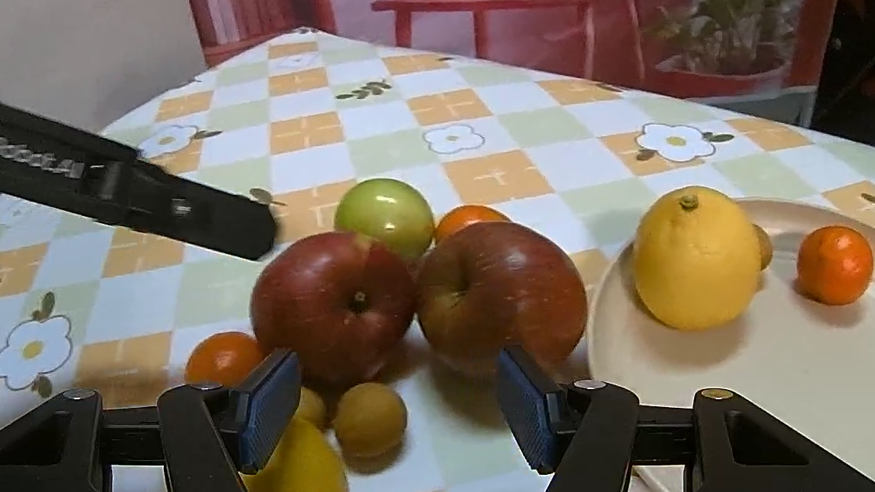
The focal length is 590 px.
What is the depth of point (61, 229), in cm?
36.8
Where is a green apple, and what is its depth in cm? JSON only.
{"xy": [386, 213], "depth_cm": 27.0}
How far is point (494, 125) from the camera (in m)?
0.409
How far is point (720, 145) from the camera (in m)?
0.355
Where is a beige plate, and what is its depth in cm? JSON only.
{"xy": [853, 416], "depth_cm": 17.1}
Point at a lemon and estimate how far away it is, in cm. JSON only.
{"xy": [692, 261], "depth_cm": 19.7}
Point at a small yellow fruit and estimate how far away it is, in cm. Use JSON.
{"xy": [369, 416], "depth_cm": 19.9}
